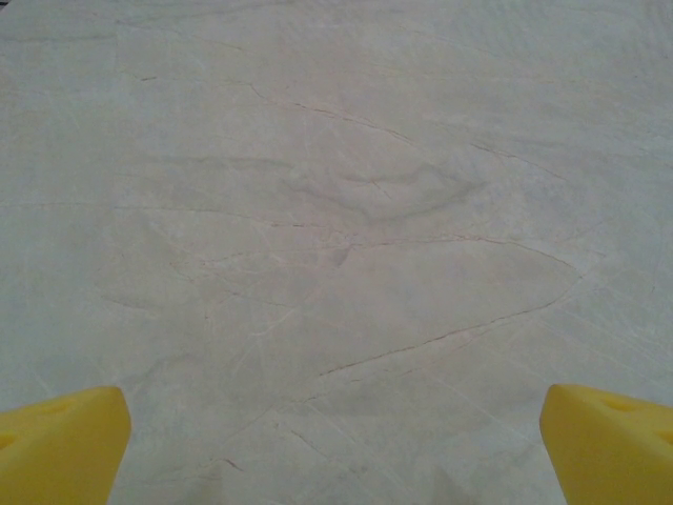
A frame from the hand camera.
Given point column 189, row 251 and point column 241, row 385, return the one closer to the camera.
point column 241, row 385
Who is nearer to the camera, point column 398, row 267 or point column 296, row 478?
point column 296, row 478
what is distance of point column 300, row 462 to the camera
approx. 5.2in
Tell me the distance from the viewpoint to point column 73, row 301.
approx. 6.5in
